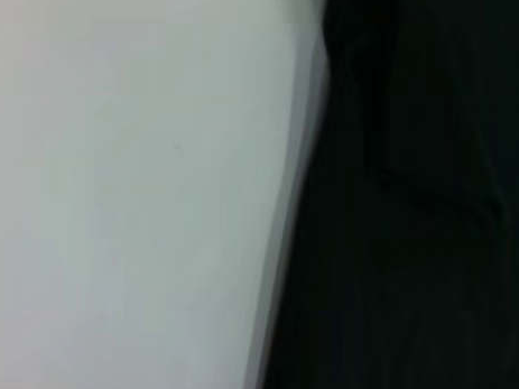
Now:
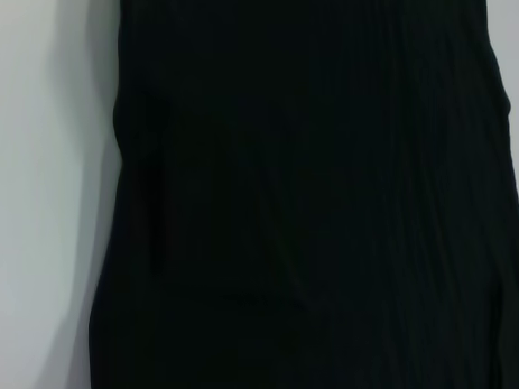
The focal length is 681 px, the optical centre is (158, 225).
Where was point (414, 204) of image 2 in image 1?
out of view
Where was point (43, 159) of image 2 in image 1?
[267, 43]
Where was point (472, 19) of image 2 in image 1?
out of view
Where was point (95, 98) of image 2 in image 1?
out of view
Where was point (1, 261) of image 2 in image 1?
[233, 127]
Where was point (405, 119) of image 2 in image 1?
out of view
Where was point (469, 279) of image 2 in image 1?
out of view
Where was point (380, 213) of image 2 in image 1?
out of view
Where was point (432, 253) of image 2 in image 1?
out of view
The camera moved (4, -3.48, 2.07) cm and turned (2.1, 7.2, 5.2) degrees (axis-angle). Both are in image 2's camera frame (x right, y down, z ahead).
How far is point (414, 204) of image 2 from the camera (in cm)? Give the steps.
In image 1: out of view, so can't triangulate
Depth ≈ 44.3 cm
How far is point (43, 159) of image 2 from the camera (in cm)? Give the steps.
In image 1: (267, 43)
Lens distortion: small
With the camera's turn undone = (267, 43) rotated by (-2.1, -7.2, -5.2) degrees = (165, 66)
Parallax in x = 165 - 43 = 122 px
Pixels from centre = 165 - 158 = 7 px
Depth = (focal length * move right - pixels from centre * move ahead) / parallax = (681 * 4 - 7 * 2.07) / 122 = (2724 - 14.49) / 122 = 2709.51 / 122 = 22.2 cm
